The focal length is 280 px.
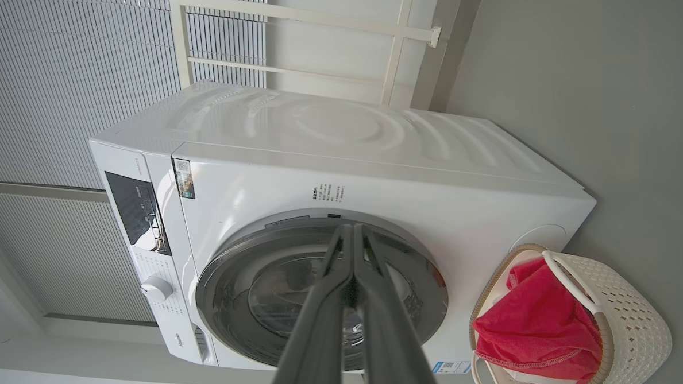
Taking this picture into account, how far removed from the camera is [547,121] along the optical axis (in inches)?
24.11

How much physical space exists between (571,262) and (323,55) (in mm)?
1100

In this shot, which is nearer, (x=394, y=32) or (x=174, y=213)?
(x=174, y=213)

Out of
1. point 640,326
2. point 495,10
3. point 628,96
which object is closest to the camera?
point 640,326

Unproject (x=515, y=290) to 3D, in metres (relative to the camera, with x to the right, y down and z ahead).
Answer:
(0.271, 0.153, 0.434)

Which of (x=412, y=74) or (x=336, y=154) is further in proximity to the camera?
(x=412, y=74)

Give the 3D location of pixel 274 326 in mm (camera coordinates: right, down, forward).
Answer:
(-143, 287, 604)

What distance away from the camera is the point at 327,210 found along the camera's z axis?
0.440m

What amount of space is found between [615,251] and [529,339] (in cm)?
21.1

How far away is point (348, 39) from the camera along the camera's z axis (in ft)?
3.725

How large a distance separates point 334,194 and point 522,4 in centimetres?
76.7

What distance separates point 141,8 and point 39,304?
2.012 meters

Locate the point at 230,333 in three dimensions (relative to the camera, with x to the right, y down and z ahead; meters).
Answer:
(-0.222, 0.284, 0.565)

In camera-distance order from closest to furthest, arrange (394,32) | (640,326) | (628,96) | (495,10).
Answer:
(640,326) < (628,96) < (495,10) < (394,32)

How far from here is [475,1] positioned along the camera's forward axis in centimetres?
97.0

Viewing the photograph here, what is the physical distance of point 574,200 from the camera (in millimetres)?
433

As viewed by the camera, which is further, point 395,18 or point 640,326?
point 395,18

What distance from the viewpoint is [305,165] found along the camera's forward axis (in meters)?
0.421

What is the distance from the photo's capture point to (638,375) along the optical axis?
29.9 centimetres

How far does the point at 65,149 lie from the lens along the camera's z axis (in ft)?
4.126

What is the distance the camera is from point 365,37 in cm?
113.1

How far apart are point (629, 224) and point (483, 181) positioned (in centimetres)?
23.8

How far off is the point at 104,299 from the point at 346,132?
207.0 cm
